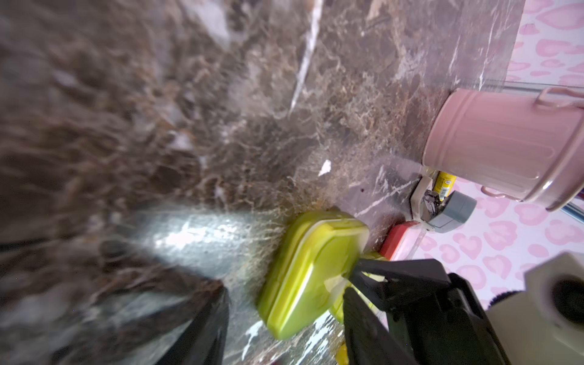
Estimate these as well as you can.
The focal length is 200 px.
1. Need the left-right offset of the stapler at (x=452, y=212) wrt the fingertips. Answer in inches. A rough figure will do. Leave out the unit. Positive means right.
+9
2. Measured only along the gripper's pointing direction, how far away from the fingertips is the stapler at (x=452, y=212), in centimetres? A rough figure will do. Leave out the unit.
16
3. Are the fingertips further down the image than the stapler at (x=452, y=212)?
yes
